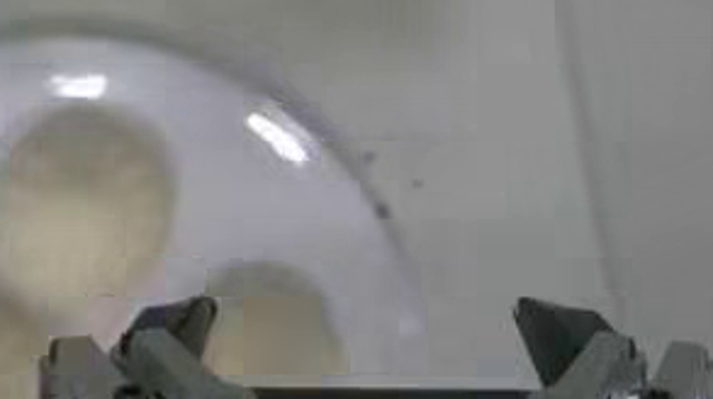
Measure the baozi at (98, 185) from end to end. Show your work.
Physical size ≈ 9.2 cm
Endpoints: (3, 281), (155, 129)
Apparent size = √((155 - 3)² + (281 - 129)²) = 215 px
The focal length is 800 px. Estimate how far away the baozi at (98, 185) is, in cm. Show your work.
Depth = focal length × physical size / apparent size = 800 × 9.2 / 215 = 34.2 cm
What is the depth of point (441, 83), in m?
0.429
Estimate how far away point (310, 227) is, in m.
0.386
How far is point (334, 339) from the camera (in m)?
0.381
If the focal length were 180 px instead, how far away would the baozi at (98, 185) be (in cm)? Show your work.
Depth = focal length × physical size / apparent size = 180 × 9.2 / 215 = 7.7 cm
